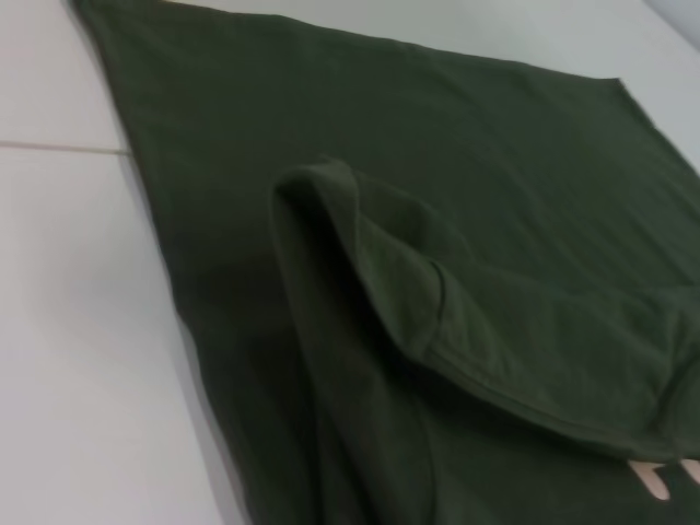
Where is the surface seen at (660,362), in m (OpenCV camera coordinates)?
(0.170, 0.052, 0.360)

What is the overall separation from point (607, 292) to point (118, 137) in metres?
0.282

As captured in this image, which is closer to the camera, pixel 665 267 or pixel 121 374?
pixel 121 374

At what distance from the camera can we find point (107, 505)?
20.8 centimetres

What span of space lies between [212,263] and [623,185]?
35.6 centimetres

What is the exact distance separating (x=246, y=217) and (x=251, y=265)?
0.031m

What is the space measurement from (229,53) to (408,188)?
0.137m

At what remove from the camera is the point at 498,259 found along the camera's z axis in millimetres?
378

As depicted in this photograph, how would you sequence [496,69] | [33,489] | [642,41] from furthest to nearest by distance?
[642,41], [496,69], [33,489]

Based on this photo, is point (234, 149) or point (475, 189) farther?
point (475, 189)

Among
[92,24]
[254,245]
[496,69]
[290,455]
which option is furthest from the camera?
[496,69]

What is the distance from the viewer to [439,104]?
0.478 m

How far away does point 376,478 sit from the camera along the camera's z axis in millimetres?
240

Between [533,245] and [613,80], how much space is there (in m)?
0.345

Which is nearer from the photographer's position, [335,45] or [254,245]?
[254,245]

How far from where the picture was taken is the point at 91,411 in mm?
226

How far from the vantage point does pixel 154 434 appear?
230mm

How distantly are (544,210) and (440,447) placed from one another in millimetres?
221

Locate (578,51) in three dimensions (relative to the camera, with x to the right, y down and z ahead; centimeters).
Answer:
(23.9, -21.8, 68.3)

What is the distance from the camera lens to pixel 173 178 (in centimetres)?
31.6

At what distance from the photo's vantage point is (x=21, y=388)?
0.221 m

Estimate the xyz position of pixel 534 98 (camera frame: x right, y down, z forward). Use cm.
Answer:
(15.8, -13.8, 55.2)

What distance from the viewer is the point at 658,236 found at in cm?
47.9
